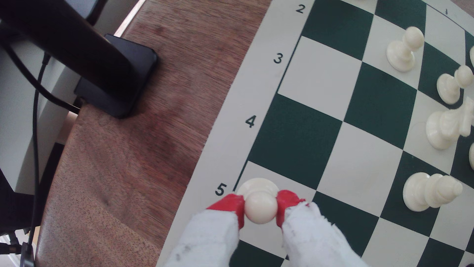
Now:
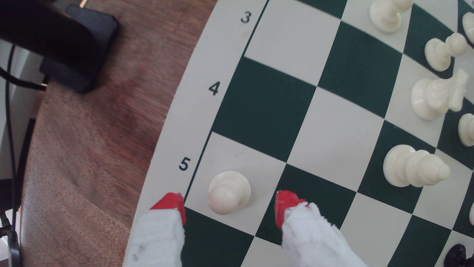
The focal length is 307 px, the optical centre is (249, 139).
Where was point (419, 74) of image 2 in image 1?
[432, 108]
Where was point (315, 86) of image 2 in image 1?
[341, 121]
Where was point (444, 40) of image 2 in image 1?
[453, 74]
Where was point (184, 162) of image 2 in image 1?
[220, 187]
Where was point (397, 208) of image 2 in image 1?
[416, 231]
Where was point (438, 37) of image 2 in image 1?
[447, 72]
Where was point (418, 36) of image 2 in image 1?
[430, 73]
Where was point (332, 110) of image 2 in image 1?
[357, 143]
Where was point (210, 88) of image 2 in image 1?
[247, 121]
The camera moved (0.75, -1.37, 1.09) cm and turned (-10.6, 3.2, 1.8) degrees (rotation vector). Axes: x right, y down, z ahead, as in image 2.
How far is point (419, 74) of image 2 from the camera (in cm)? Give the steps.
Match in image 1: (432, 108)
Lens distortion: too large to triangulate
Depth by eye ≈ 13.3 cm
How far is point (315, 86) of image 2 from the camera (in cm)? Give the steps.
Match in image 1: (341, 121)
Lens distortion: small
With the camera's turn undone = (341, 121) rotated by (10.6, -3.2, -1.8) degrees = (323, 61)
Shift in y = 61 - 86 = -25 px
Pixels from centre = 61 - 139 = -78 px
Depth = (focal length · move down - pixels from centre · move ahead) / shift = (307 · (-1.37) - (-78) · 1.09) / (-25) = (-420.59 - (-85.02)) / (-25) = -335.57 / (-25) = 13.4 cm
